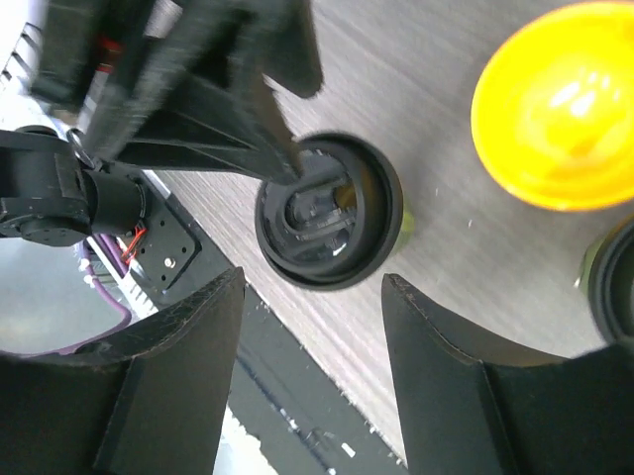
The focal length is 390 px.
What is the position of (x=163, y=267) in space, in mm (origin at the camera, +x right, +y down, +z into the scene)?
(-161, 32, 403)

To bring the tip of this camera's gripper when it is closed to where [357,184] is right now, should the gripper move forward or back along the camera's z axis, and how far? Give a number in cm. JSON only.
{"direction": "forward", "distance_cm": 4.1}

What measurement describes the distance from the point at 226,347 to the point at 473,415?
79mm

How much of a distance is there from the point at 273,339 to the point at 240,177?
6.16 inches

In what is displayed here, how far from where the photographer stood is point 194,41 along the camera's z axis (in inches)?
3.30

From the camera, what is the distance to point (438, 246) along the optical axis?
29.8 centimetres

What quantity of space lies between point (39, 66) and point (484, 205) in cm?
26.9

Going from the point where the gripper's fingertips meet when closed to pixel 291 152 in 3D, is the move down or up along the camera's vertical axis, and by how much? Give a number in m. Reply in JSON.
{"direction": "up", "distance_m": 0.051}

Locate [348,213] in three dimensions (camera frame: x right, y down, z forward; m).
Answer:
(0.015, -0.012, 0.196)

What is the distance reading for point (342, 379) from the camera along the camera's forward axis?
12.97 inches

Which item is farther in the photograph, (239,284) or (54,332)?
(54,332)

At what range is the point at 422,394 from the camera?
9.3cm

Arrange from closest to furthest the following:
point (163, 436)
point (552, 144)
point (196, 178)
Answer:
point (163, 436) → point (552, 144) → point (196, 178)

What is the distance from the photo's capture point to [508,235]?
0.278m

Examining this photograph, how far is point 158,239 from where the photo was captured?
40.7cm

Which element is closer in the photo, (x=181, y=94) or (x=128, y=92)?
(x=128, y=92)

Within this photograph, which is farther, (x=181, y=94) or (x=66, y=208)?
(x=66, y=208)

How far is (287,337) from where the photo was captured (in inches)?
13.80

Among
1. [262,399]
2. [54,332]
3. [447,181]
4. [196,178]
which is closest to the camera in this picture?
[447,181]

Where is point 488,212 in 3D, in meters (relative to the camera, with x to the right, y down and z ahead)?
(0.125, -0.018, 0.284)

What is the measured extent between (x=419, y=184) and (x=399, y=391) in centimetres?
21.3

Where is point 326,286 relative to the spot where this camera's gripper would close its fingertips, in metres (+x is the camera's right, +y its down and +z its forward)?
(0.007, 0.009, 0.061)

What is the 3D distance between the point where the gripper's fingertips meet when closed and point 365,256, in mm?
57

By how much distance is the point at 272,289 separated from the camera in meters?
0.357

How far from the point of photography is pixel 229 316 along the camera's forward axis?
125mm

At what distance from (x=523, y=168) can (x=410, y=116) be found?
0.099 meters

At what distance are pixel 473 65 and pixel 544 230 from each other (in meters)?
0.132
